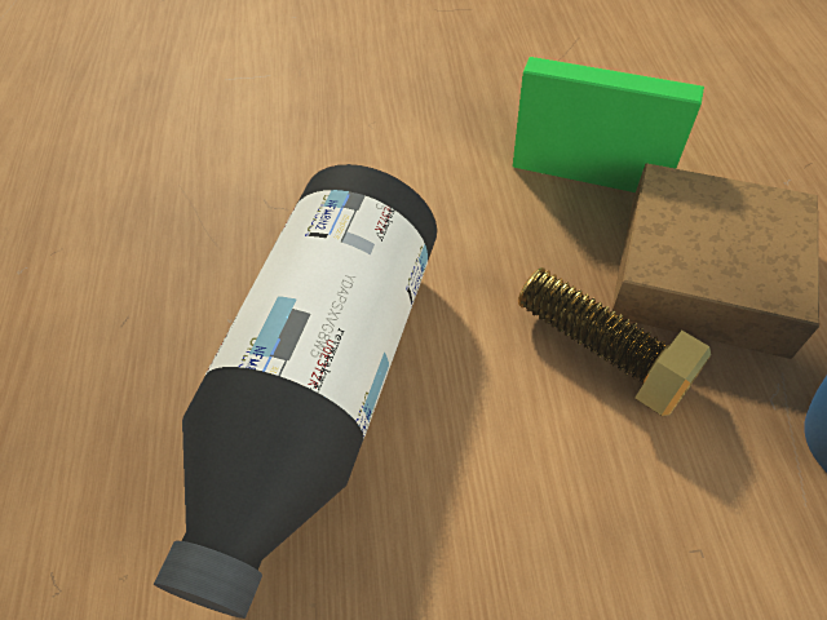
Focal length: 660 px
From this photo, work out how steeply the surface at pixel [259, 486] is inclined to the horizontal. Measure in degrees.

39

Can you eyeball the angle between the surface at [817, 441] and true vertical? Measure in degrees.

11

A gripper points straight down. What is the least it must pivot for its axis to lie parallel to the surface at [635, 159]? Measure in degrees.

0

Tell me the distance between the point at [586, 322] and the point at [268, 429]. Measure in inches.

5.3

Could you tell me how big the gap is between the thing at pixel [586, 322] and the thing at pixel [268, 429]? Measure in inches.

1.6

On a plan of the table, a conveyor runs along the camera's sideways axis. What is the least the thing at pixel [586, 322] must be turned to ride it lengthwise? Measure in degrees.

41

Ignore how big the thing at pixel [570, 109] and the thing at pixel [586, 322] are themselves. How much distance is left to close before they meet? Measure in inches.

3.0

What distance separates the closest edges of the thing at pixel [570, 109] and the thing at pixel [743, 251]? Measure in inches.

0.2

